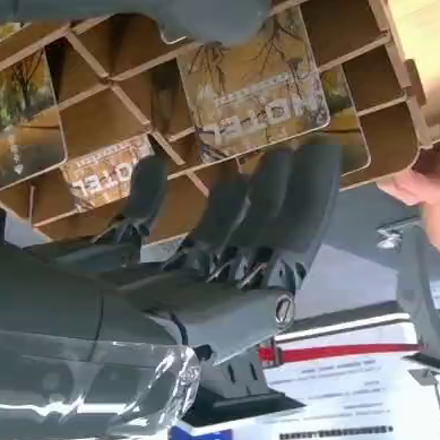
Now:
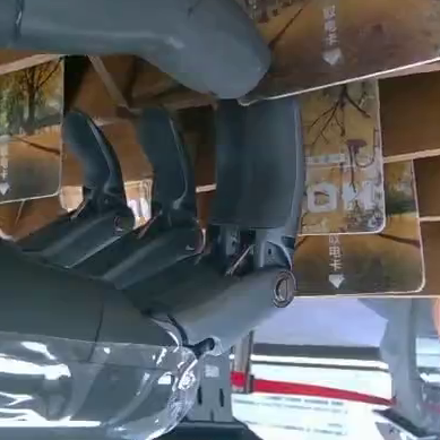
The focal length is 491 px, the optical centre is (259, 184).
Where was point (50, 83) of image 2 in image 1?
[37, 73]
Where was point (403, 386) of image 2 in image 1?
[426, 329]
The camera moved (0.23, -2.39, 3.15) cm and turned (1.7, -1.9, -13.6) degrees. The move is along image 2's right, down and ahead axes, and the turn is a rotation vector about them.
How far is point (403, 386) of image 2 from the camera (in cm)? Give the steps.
Match in image 1: (426, 329)
Lens distortion: small
Without the rotation = (426, 329) rotated by (-1.7, 1.9, 13.6) degrees = (405, 385)
Shift in x = 405 - 403 = 2 px, too small to triangulate
Estimated depth ~ 307.8 cm
